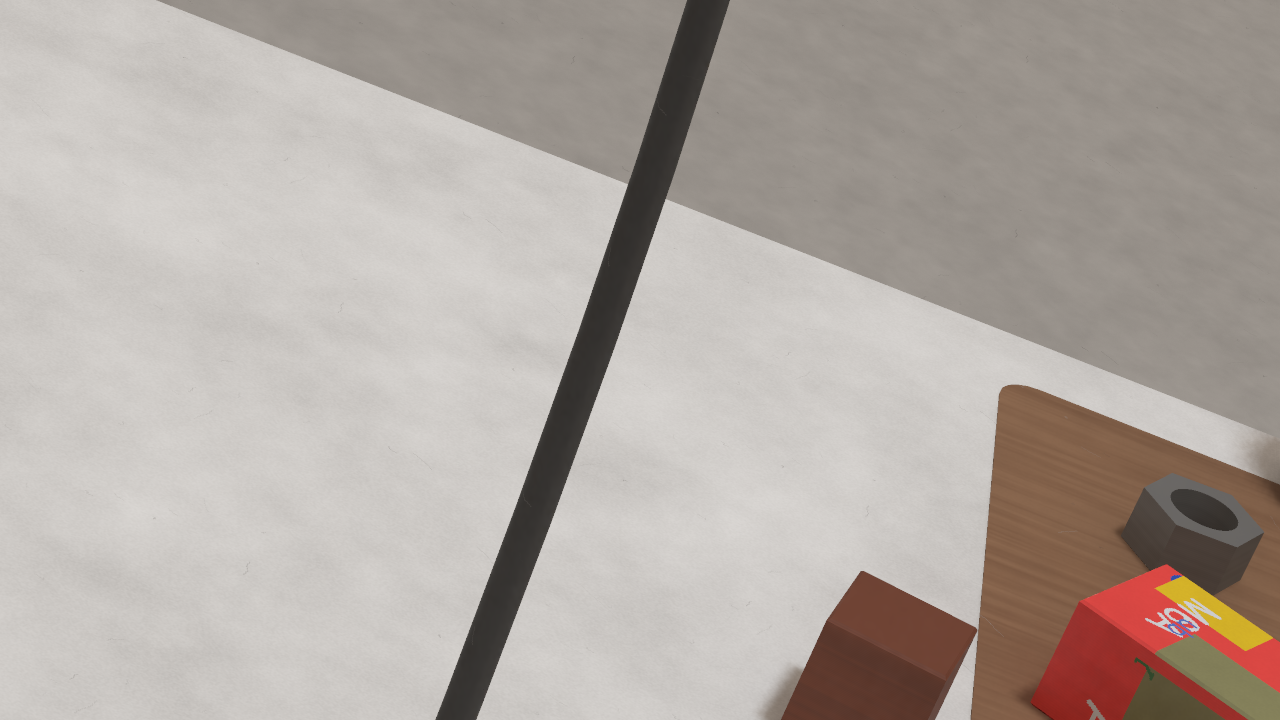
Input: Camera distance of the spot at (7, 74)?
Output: roughly 4.6 ft
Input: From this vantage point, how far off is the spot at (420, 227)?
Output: roughly 4.6 ft
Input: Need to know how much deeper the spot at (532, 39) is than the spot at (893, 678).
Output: roughly 9.2 ft
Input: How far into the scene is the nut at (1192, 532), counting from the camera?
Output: roughly 4.5 ft
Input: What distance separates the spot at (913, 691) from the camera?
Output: roughly 4.0 ft
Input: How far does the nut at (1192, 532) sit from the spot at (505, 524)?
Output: roughly 0.7 ft
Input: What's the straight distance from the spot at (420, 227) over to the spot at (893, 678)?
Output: roughly 0.8 ft
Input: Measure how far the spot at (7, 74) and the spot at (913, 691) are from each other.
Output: roughly 1.1 ft
